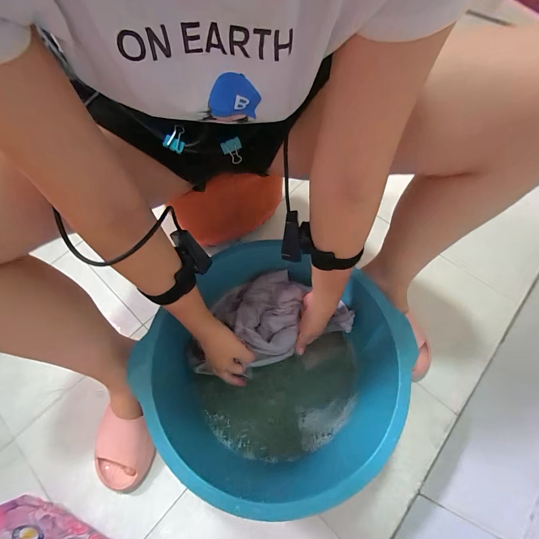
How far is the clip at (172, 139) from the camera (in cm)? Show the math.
Edges: (177, 125), (177, 153)
Actual span: about 3.7 cm
Span in the image = 153 - 125 = 28 px
Focal length: about 290 px
Depth = focal length * actual span / span in the image = 290 * 3.7 / 28 = 38.3 cm
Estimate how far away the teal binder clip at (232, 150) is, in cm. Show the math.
Edges: (228, 139), (238, 164)
Actual span: about 3.5 cm
Span in the image = sqrt((238 - 228)^2 + (164 - 139)^2) = 27 px
Depth = focal length * actual span / span in the image = 290 * 3.5 / 27 = 37.6 cm
